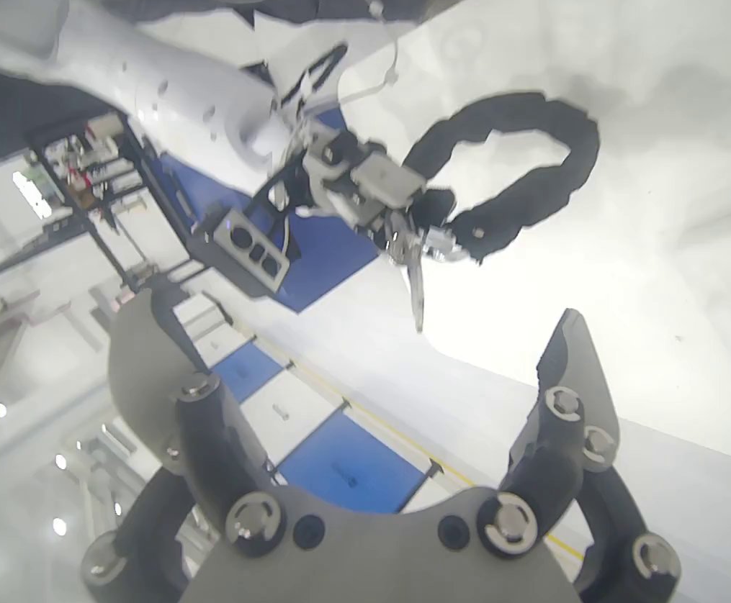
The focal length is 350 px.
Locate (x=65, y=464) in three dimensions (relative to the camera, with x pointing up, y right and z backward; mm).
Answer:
(-2504, -4615, -5274)

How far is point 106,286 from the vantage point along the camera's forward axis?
20.218 ft

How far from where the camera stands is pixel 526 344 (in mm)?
575

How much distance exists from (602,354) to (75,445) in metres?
7.053

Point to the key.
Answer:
(417, 296)

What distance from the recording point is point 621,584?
2.41 inches

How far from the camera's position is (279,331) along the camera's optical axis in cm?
466.5

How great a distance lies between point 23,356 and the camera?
5858 millimetres

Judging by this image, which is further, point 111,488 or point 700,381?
point 111,488

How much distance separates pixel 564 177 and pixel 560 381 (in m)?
0.155

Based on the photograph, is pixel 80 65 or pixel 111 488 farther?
pixel 111 488

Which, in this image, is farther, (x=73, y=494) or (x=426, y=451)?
(x=73, y=494)

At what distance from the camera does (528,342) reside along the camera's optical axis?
571 millimetres

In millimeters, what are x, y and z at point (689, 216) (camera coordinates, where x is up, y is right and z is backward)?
(83, 317, -305)

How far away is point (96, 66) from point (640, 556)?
0.490m

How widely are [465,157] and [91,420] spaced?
6.953m

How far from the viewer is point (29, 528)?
4.548m

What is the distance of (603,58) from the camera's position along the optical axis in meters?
0.287
